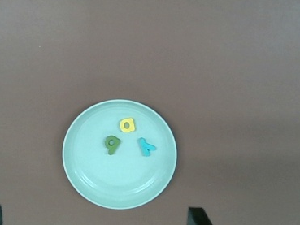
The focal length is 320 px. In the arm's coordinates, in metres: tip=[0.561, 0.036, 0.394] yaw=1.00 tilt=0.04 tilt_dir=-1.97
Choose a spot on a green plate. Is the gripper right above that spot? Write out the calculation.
Green plate: at (100, 180)
Spot straight below the gripper: (118, 106)
Offset right in the image ≈ -0.035 m
Offset up in the image ≈ -0.139 m
Image right, in the arm's axes = (cos(yaw), sin(yaw)) = (cos(1.00), sin(1.00)) = (0.540, 0.841)
Image up, in the arm's axes = (-sin(yaw), cos(yaw)) = (-0.841, 0.540)
Move = offset right × image right + offset up × image up = -0.035 × (0.540, 0.841) + (-0.139) × (-0.841, 0.540) = (0.098, -0.104) m
Goal = tip + move = (0.561, 0.036) + (0.098, -0.104) = (0.659, -0.068) m
Distance to move = √(0.098² + (-0.104)²) = 0.143 m
Lined up (within 0.02 m)? 0.143 ≥ 0.02, so no
